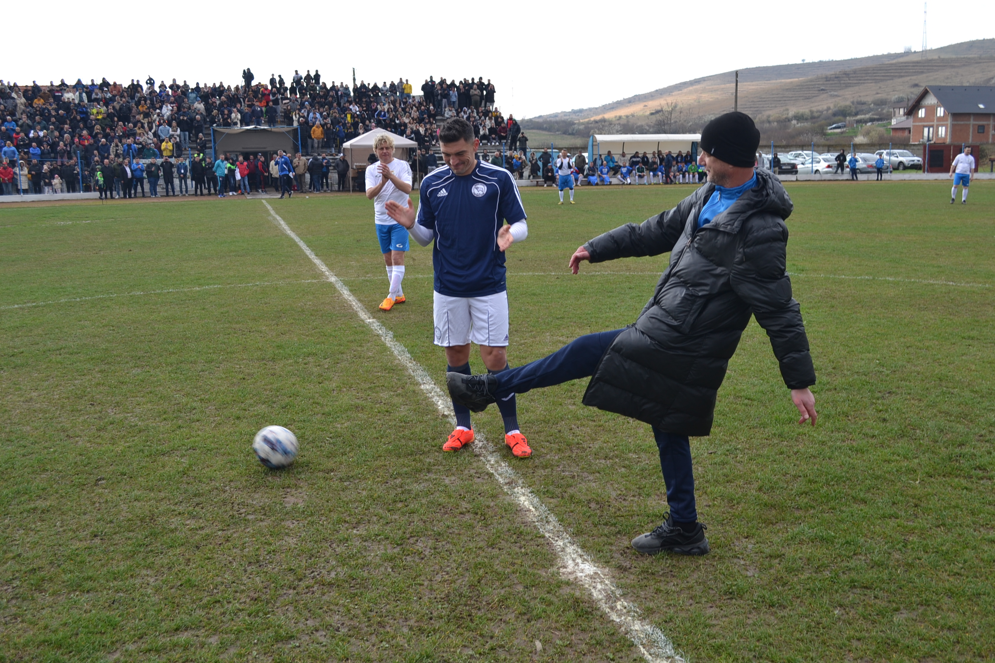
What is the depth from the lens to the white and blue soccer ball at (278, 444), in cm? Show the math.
Edges: (252, 446), (298, 446)
Actual size across the line of sight: about 29.3 cm
Apparent size = 298 - 252 = 46 px
Focal length: about 750 px
Distance from the camera = focal length * actual size / apparent size = 750 * 29.3 / 46 = 477.7 cm
